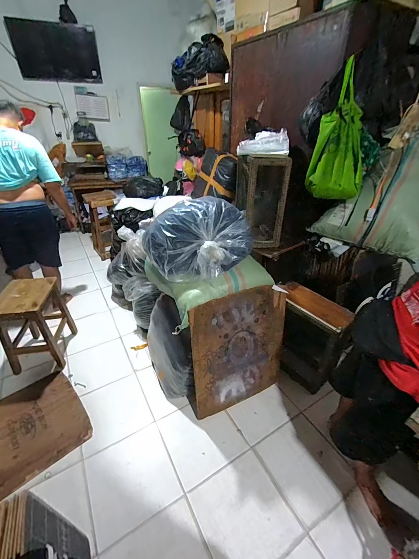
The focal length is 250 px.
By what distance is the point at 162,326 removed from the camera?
1.65 metres

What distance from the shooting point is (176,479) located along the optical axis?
1.29 meters

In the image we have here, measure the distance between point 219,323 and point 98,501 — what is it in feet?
3.37

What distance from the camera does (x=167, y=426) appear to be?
59.69 inches

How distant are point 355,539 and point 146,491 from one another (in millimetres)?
977

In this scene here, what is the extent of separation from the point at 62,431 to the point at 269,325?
135.8 centimetres

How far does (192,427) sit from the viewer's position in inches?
59.46

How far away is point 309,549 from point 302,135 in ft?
7.18

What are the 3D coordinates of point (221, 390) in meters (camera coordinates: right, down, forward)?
(0.070, 0.669, 1.525)

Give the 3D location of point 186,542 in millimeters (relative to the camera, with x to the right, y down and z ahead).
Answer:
(-101, 1156, 1117)

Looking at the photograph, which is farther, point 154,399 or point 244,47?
point 244,47

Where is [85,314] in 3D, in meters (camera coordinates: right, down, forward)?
(-1.170, 0.330, 2.393)

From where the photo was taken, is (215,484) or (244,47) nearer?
(215,484)

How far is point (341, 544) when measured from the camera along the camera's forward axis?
1107mm

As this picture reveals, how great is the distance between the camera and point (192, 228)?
1244 mm

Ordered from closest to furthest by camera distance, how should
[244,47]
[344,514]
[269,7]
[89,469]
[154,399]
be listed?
[344,514]
[89,469]
[154,399]
[269,7]
[244,47]

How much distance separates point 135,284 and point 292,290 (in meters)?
1.20

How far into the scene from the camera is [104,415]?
157.1 centimetres

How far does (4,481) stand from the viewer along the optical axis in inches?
49.82

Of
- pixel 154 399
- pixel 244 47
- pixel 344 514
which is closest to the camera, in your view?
pixel 344 514

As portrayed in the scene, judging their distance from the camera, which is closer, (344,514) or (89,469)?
(344,514)

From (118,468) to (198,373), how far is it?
647mm

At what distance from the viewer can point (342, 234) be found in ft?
5.68
